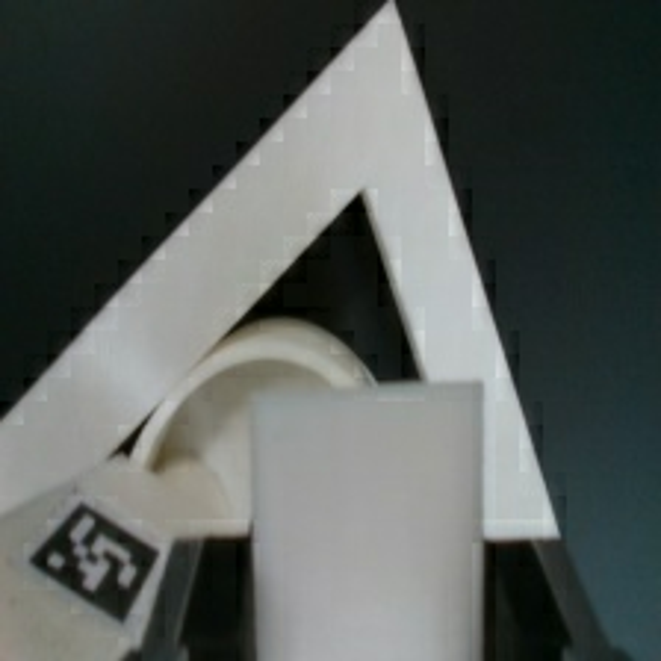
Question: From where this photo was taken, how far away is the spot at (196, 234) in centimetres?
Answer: 13

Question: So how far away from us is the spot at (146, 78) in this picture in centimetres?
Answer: 15

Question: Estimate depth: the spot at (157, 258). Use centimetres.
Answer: 13

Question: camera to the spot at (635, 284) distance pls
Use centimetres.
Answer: 16

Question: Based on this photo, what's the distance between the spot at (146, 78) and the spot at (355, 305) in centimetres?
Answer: 8

